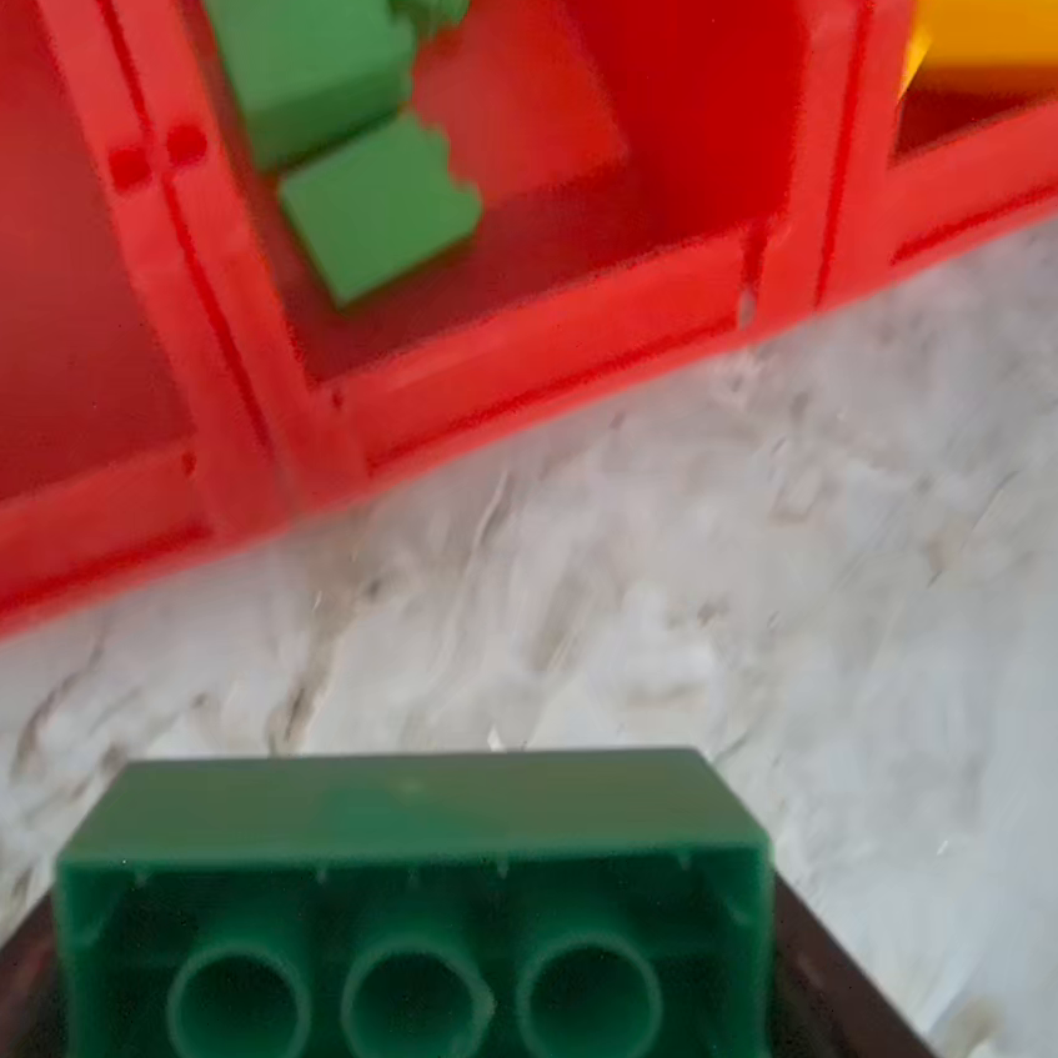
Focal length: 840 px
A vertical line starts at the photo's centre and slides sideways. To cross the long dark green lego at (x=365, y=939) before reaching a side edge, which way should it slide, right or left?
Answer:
left
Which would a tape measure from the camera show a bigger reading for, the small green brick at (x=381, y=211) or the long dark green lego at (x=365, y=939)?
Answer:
the small green brick
